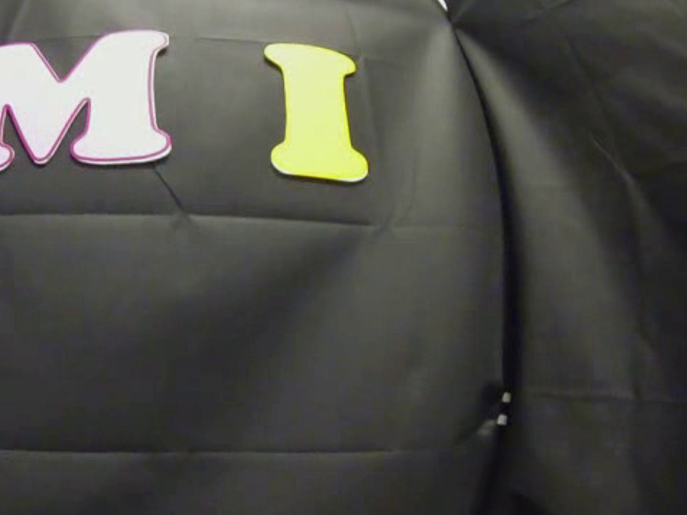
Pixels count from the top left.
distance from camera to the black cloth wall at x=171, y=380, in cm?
Roughly 57.9 cm

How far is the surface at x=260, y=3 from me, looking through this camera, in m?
Roughly 0.790 m

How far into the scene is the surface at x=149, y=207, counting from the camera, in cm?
Roughly 63.0 cm

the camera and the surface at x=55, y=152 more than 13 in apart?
Yes

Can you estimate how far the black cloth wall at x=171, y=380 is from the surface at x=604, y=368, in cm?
Roughly 63.8 cm

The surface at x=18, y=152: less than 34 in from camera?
Yes

